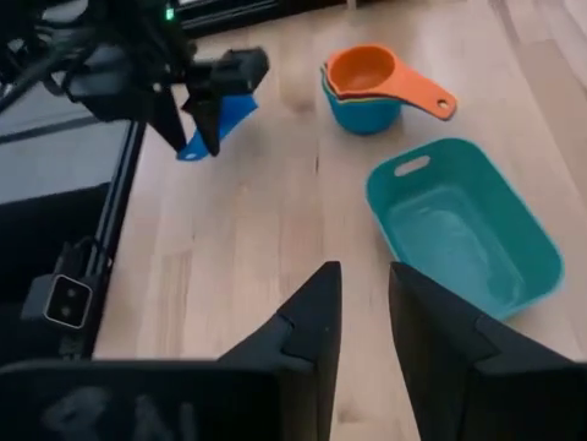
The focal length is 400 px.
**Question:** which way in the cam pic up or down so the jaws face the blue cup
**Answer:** I'd say up.

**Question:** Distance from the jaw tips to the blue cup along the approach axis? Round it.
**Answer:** It's 33 cm.

